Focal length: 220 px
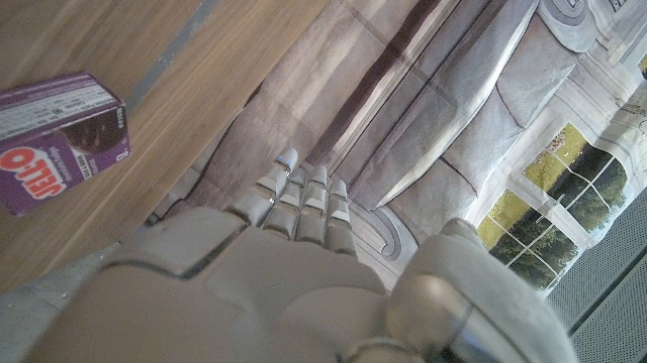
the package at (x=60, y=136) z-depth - 6.1 inches.
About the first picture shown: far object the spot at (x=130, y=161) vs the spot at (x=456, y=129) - The spot at (x=456, y=129).
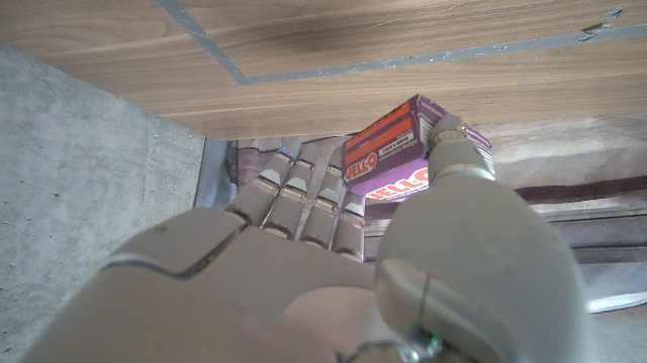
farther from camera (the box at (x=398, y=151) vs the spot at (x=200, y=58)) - The spot at (x=200, y=58).
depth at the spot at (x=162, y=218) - 17.9 inches.
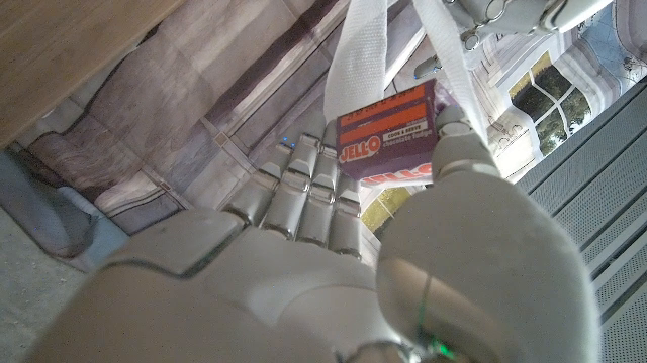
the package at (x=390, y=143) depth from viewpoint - 4.6 inches.
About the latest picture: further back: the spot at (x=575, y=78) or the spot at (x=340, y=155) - The spot at (x=575, y=78).
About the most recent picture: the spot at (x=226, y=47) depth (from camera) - 19.1 inches.
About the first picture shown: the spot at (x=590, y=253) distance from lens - 40.0 inches.
